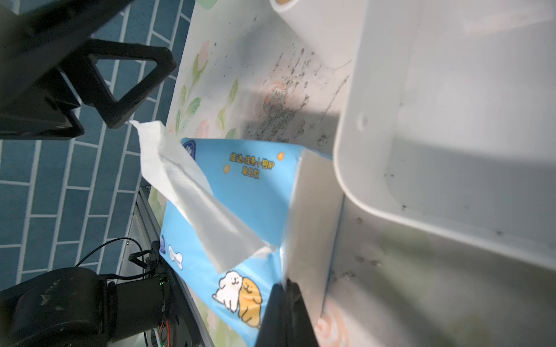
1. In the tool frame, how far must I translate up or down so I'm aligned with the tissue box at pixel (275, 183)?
4.1cm up
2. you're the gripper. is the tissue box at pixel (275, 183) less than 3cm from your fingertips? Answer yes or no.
no
